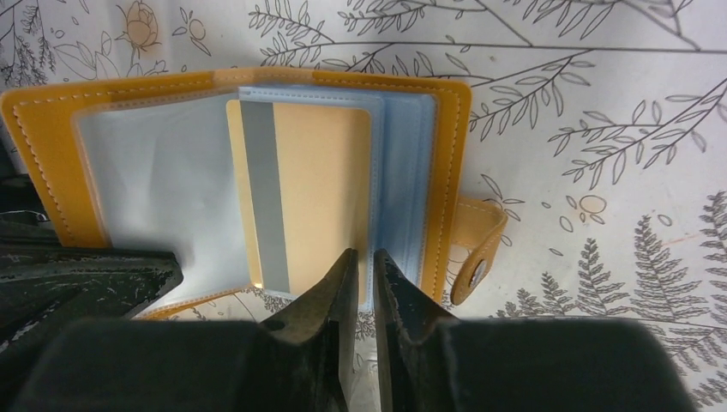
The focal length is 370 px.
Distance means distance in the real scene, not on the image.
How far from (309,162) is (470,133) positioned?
59 mm

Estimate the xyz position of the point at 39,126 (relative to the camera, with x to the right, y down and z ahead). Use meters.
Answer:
(-0.097, -0.025, 0.108)

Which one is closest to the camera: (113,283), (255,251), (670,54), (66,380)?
(66,380)

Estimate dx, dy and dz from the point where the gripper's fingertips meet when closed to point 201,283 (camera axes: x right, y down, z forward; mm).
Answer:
(-70, 13, 10)

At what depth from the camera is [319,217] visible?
14.7cm

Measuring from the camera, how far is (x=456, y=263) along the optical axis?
0.152 metres

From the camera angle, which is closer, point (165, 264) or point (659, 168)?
point (659, 168)

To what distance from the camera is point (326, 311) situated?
0.272 feet

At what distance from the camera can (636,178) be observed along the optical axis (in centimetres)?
12.0

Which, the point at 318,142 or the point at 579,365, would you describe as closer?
the point at 579,365

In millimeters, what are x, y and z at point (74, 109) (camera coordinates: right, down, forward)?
(-90, -31, 112)

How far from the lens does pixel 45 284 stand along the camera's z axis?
11.9 cm

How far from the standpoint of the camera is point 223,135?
141mm

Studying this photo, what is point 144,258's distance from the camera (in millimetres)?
137

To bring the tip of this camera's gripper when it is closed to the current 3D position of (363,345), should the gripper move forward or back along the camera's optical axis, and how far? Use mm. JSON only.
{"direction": "forward", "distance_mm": 45}

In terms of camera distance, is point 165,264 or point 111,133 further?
point 165,264

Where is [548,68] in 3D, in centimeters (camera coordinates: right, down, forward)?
(5.7, -4.4, 11.5)

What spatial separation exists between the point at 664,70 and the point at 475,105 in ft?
0.175

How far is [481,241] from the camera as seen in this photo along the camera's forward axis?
14.2cm

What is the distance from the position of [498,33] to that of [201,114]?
0.105 meters

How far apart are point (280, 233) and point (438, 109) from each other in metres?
0.080

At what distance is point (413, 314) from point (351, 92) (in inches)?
3.09

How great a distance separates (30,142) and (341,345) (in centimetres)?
10.9

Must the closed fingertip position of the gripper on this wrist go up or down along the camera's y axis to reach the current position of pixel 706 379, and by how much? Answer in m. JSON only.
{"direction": "down", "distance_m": 0.046}

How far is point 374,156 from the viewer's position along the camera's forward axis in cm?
13.0

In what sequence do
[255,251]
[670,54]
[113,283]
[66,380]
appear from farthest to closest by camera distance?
[255,251] > [113,283] > [670,54] > [66,380]

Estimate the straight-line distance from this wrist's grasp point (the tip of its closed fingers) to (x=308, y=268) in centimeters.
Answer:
2.8
